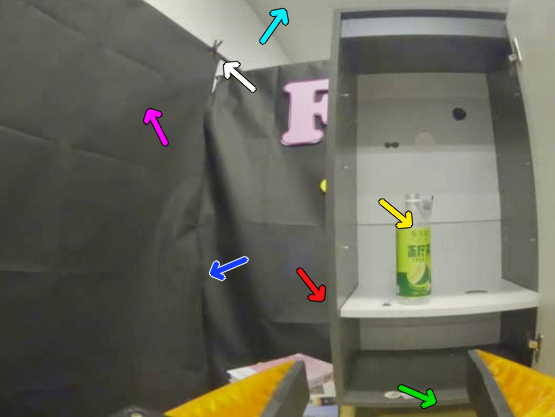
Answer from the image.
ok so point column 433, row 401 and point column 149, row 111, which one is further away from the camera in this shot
point column 149, row 111

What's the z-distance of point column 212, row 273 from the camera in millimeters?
roughly 1290mm

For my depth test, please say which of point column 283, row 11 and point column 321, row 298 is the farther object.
point column 283, row 11

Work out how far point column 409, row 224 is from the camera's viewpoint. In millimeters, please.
roughly 566mm

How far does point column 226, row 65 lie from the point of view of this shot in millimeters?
roughly 1726mm

